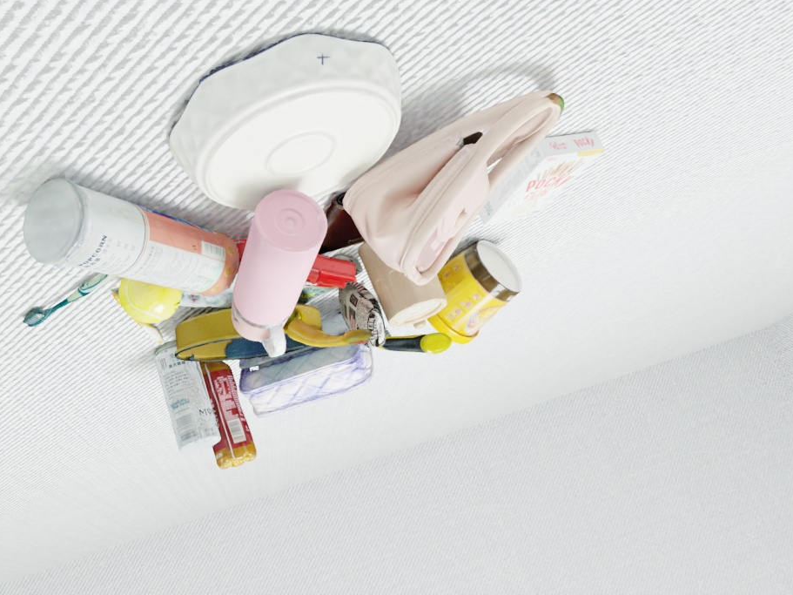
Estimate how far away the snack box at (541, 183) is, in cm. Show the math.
Edges: (493, 223), (586, 131)
Actual size across the view: about 15.8 cm
Size in the image = sqrt((586 - 493)^2 + (223 - 131)^2) = 131 px
Focal length: about 800 px
Distance from the camera = focal length * actual size / size in the image = 800 * 15.8 / 131 = 96.5 cm
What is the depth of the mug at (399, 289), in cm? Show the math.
Edges: (365, 242), (402, 327)
Actual size across the view: about 11.8 cm
Size in the image = sqrt((402 - 365)^2 + (327 - 242)^2) = 93 px
Distance from the camera = focal length * actual size / size in the image = 800 * 11.8 / 93 = 101.5 cm
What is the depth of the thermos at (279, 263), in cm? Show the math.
Edges: (301, 192), (249, 341)
Actual size across the view: about 15.2 cm
Size in the image = sqrt((301 - 249)^2 + (341 - 192)^2) = 158 px
Distance from the camera = focal length * actual size / size in the image = 800 * 15.2 / 158 = 77.0 cm
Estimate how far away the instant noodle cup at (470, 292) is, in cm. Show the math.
Edges: (505, 254), (434, 327)
Actual size across the view: about 14.6 cm
Size in the image = sqrt((505 - 434)^2 + (327 - 254)^2) = 102 px
Distance from the camera = focal length * actual size / size in the image = 800 * 14.6 / 102 = 114.5 cm
